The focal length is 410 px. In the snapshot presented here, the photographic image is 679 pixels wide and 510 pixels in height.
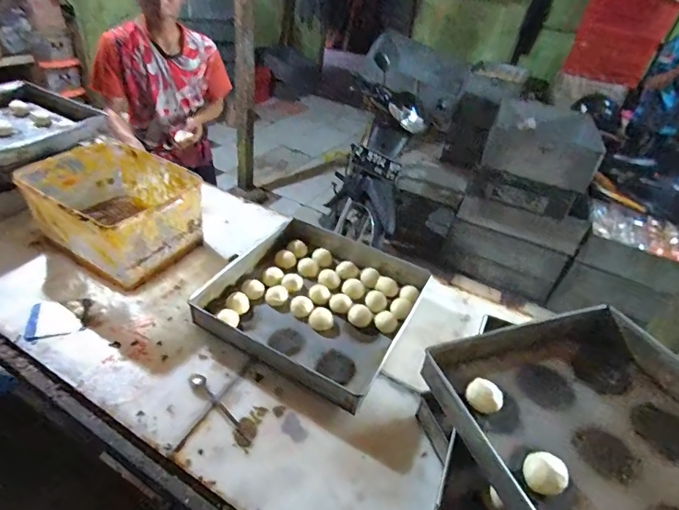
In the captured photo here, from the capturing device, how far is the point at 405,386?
828 millimetres

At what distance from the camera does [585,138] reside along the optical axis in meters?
2.407

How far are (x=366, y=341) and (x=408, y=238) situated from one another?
6.368 ft

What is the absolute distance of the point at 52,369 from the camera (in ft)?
2.484

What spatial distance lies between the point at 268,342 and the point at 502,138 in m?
1.952

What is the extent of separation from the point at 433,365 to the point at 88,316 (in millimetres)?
737

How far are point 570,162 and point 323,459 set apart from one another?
202.5 cm

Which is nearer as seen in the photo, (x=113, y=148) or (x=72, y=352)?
(x=72, y=352)

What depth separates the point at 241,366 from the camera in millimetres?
812

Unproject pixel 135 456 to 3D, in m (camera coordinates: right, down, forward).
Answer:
(-0.346, 0.340, 0.674)

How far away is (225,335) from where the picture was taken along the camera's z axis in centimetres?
80.7

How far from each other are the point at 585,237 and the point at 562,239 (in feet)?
0.355

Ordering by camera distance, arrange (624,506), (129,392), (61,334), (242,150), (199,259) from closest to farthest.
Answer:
(624,506) → (129,392) → (61,334) → (199,259) → (242,150)

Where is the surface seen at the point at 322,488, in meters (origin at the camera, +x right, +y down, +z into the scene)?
(-0.030, 0.381, 0.666)

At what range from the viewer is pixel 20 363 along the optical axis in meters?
0.762

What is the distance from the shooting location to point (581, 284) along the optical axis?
2326 mm

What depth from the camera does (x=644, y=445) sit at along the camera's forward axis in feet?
2.073

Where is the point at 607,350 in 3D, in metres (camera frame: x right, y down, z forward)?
(0.465, 0.167, 0.736)

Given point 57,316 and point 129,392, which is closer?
point 129,392

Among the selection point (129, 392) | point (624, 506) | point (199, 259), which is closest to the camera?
point (624, 506)

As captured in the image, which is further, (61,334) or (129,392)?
(61,334)

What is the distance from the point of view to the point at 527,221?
2333 millimetres

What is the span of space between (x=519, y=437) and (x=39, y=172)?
3.722 feet
